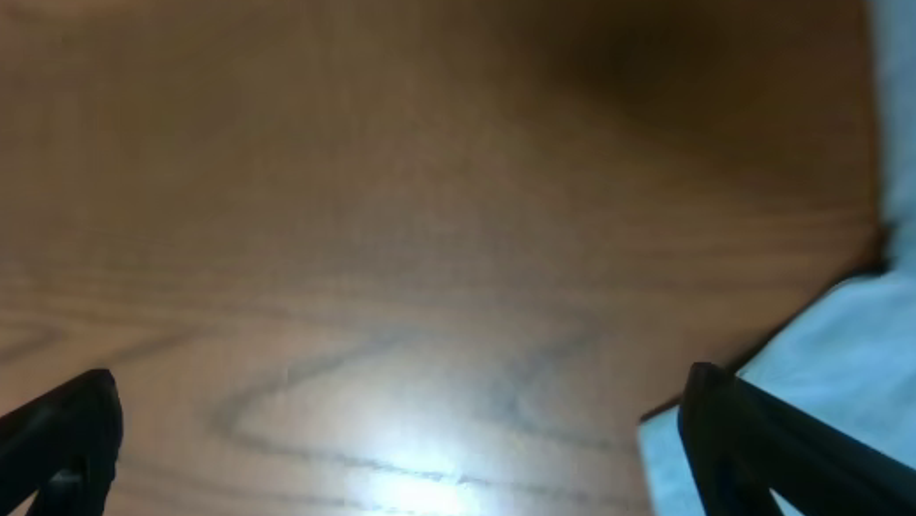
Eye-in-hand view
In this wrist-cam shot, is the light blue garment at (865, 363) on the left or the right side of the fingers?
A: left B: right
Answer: B
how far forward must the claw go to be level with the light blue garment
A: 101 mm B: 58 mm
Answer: A
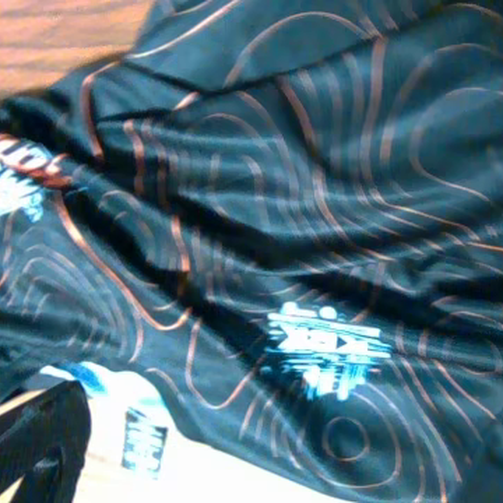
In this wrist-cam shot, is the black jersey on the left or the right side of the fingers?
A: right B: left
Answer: A
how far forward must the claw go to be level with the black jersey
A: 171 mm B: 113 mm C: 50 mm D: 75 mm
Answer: A
